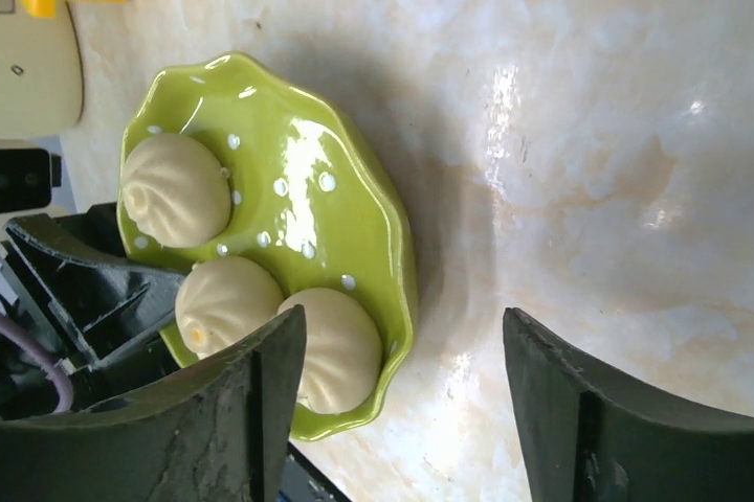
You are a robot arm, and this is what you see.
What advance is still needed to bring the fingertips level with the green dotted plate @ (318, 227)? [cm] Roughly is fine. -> Approx. 7 centimeters.
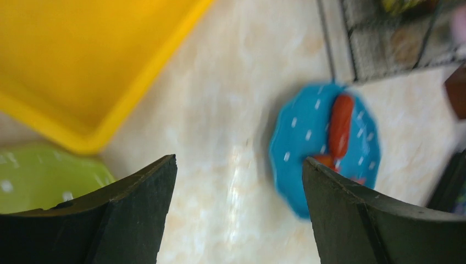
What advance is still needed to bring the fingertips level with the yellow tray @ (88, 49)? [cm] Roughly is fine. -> Approx. 13 centimeters.
